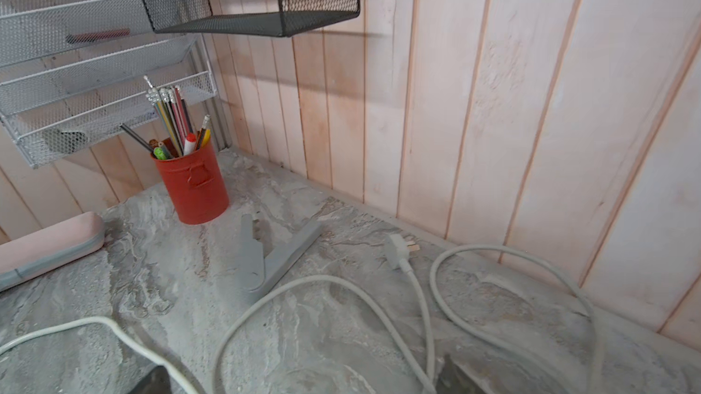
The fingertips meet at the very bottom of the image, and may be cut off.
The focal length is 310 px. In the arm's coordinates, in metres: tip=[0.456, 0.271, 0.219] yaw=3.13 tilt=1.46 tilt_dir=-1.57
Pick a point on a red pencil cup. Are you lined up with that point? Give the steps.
Red pencil cup: pixel (191, 176)
Going straight down, the gripper lands: below the image
Offset right in the image: about -0.195 m
Offset up in the image: about 0.370 m
Image right, in the arm's axes = (cos(yaw), sin(yaw)) = (cos(3.13), sin(3.13)) = (-1.000, 0.012)
Image up, in the arm's axes = (-sin(yaw), cos(yaw)) = (-0.012, -1.000)
Move = offset right * image right + offset up * image up = -0.195 * (-1.000, 0.012) + 0.370 * (-0.012, -1.000) = (0.191, -0.372) m
Goal = tip + move = (0.456, 0.271) + (0.191, -0.372) = (0.647, -0.101) m
Distance to move = sqrt(0.191^2 + (-0.372)^2) = 0.418 m
Lined up (within 0.02 m)? 0.418 >= 0.02, so no
